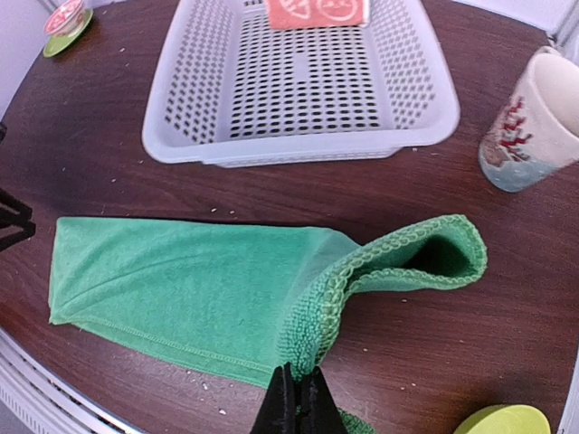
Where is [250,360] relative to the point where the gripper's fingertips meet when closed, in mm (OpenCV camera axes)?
(-44, 86, 181)

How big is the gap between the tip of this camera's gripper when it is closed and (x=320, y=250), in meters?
0.200

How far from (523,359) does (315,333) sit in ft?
1.002

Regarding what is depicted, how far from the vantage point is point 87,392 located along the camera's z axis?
0.283 m

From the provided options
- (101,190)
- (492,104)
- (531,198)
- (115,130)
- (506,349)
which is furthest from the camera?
(115,130)

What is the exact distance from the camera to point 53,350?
30.4cm

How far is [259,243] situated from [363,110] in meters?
0.186

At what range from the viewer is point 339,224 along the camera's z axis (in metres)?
0.304

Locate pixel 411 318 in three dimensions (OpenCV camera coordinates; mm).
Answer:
(113, 100, 270)

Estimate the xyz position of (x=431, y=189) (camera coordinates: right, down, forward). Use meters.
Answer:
(0.145, -0.027, 0.301)

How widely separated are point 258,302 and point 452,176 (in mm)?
243

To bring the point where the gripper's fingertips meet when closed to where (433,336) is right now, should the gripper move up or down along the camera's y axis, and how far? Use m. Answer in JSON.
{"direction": "down", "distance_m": 0.064}

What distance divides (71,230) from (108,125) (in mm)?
163

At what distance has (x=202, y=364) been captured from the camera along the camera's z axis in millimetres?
278

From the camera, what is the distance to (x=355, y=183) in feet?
1.027

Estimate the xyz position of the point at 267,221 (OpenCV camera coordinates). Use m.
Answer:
(-0.027, 0.007, 0.314)

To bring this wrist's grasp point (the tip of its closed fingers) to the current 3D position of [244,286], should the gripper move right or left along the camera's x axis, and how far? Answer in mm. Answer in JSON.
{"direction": "left", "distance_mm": 50}

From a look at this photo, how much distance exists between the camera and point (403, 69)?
0.279m

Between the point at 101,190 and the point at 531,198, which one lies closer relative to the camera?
the point at 531,198

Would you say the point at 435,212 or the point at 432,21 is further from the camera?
the point at 432,21

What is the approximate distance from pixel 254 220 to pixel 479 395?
303 millimetres

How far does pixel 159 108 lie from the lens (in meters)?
0.247

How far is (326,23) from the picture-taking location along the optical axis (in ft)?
1.161

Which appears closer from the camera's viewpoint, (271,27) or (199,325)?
(199,325)

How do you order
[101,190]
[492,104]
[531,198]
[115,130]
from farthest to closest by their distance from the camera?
[115,130], [101,190], [492,104], [531,198]

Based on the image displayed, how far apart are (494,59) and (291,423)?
0.484 metres

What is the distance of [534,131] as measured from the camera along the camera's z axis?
18.8 centimetres
